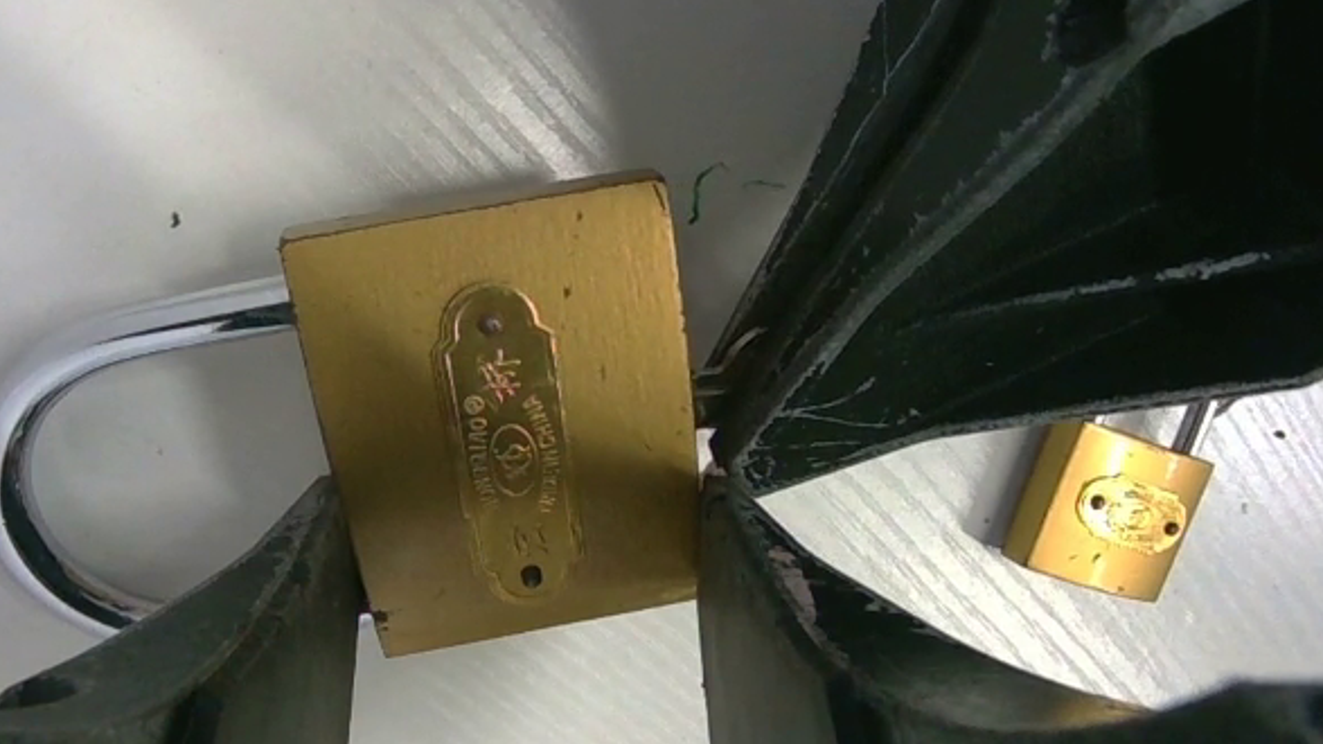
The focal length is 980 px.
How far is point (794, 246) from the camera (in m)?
0.129
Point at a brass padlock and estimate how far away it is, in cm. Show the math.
Location: (490, 323)
Edges: (325, 445), (691, 378)
Apparent size = sqrt((691 - 325)^2 + (445 - 378)^2) = 372 px
Physical size: about 5.0 cm
Depth = focal length * physical size / apparent size = 980 * 5.0 / 372 = 13.2 cm
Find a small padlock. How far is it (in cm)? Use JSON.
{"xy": [1114, 488], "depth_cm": 18.7}
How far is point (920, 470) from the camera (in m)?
0.185
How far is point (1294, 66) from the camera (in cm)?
10.0
